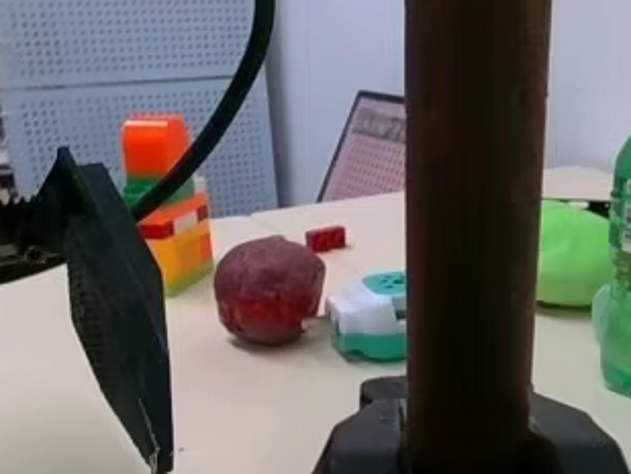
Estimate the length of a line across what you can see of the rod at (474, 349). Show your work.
Physical size: about 1.2 cm
Endpoints: (409, 349), (531, 349)
Size in the image = 531 - 409 = 122 px
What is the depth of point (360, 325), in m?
0.42
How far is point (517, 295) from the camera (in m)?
0.07
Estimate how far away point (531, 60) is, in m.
0.07
